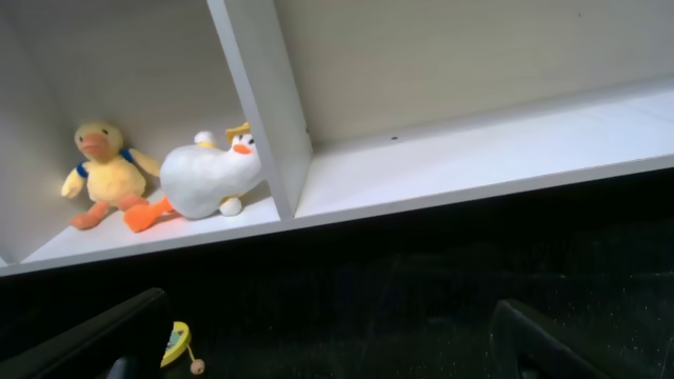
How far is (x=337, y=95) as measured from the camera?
0.46m

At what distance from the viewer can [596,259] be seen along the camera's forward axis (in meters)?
0.31

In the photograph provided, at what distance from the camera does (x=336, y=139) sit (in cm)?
49.2

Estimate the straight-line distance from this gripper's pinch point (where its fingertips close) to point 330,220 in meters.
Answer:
0.22

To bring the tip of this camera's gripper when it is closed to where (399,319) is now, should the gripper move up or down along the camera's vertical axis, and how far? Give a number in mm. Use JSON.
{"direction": "down", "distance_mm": 81}

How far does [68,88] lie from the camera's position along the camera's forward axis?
0.43m

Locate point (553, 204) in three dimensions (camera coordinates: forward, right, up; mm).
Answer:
(390, 248, -14)

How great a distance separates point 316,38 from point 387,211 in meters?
0.25

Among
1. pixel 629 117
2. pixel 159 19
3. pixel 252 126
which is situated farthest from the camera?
pixel 159 19

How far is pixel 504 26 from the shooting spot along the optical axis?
1.381 ft

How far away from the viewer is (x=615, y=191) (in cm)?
38.7

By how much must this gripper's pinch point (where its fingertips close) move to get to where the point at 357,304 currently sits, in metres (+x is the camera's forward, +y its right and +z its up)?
(0.229, 0.021, -0.076)

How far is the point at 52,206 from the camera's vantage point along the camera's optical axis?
40.8 cm

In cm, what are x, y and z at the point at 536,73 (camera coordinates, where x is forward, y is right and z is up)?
(44.5, 26.2, 15.6)

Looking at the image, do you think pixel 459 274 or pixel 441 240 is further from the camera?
pixel 441 240

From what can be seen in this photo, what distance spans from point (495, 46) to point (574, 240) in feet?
0.83

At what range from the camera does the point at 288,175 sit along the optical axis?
33.3 cm

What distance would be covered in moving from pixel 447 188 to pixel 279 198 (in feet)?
0.50

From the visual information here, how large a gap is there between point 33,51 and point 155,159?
0.18 metres

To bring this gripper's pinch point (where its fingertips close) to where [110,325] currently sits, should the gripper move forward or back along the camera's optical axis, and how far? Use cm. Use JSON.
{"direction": "back", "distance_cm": 2.6}

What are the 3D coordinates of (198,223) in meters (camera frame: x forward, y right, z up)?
(0.350, -0.139, -0.031)

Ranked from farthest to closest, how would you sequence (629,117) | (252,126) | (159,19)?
(159,19), (629,117), (252,126)

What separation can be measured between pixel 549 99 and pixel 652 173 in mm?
161

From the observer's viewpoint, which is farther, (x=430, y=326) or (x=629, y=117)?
(x=629, y=117)

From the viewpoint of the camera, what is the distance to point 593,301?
27.7cm

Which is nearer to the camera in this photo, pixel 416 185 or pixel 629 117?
pixel 416 185

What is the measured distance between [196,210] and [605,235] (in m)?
0.41
